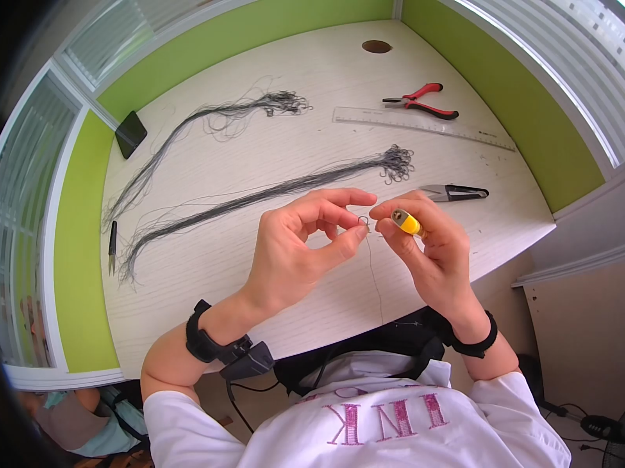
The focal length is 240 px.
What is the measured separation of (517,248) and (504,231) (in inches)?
1.33

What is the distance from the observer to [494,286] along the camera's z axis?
34.70 inches

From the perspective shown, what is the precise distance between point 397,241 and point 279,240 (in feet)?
0.293

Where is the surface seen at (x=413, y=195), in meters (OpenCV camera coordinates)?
(0.085, -0.033, 0.189)

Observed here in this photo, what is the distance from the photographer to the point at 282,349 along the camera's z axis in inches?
10.25

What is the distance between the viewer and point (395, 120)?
1.018ft

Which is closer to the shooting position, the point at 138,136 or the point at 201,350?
the point at 201,350

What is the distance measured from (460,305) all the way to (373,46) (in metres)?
0.491

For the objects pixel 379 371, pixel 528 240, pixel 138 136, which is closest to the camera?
pixel 528 240

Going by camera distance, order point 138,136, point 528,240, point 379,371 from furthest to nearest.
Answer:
point 138,136
point 379,371
point 528,240

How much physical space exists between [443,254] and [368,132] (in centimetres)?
22.1

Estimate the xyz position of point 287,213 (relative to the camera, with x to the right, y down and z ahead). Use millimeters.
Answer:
(-19, -15, 183)

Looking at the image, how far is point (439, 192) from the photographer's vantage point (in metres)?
0.273

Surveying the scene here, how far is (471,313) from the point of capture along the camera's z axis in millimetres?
178

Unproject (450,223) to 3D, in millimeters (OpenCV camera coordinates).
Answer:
(108, -8, 168)

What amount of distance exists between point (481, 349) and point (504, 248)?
13.9 centimetres

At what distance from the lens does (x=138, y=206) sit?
13.84 inches

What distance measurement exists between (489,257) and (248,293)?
0.932 feet

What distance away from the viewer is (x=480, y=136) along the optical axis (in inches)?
11.18

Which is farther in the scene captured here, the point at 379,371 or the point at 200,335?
the point at 379,371

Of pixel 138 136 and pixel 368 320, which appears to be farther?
pixel 138 136

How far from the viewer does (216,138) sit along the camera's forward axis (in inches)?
13.91

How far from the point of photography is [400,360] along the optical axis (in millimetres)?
365
